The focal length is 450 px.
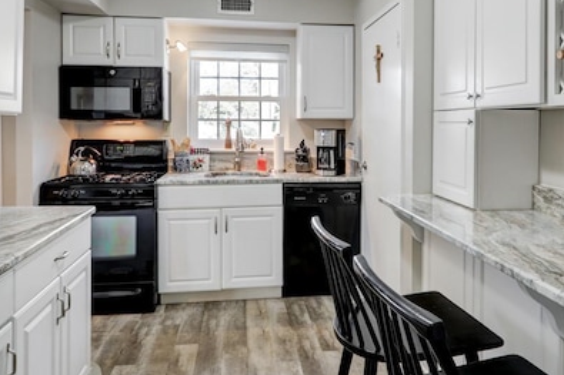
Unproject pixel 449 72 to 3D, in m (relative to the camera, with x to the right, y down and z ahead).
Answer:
(0.85, -0.59, 2.18)

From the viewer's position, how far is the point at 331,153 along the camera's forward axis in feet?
12.0

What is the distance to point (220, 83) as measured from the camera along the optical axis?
401cm

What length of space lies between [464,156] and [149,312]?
238cm

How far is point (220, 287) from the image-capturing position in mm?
3411

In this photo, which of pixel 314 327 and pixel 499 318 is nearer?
pixel 499 318

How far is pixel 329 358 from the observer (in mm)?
2587

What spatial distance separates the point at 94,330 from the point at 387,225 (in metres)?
1.97

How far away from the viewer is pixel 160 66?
3.46 meters

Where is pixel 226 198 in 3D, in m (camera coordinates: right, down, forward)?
(-0.40, 0.07, 3.34)

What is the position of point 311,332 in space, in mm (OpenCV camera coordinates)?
(197, 906, 2912)

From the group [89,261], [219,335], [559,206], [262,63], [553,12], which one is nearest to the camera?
[553,12]

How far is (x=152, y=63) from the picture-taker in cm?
346

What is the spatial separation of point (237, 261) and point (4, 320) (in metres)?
2.02

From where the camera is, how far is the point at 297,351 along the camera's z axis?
2682 mm

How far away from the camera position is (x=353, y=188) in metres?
3.37

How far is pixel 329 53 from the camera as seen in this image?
3.55 m

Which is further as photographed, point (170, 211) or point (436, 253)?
point (170, 211)

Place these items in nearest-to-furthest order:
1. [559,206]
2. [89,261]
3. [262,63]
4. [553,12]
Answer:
[553,12] < [559,206] < [89,261] < [262,63]

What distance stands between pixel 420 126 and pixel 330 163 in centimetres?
129

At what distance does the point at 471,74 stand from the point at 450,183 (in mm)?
560

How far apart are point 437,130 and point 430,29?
56 centimetres

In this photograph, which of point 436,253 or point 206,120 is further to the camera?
point 206,120
